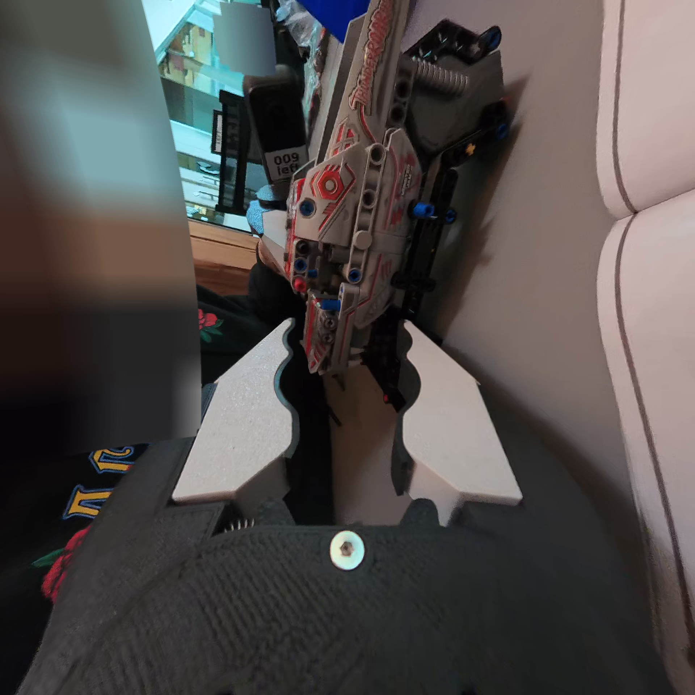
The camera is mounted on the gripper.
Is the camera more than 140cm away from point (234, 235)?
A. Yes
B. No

B.

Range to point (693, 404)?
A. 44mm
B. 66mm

B.

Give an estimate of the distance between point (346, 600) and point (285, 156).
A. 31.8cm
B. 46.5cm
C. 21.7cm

A.

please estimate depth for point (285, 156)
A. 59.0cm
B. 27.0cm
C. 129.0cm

B.

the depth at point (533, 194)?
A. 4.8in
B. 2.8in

A.

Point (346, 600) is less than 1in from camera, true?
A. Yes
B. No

B.

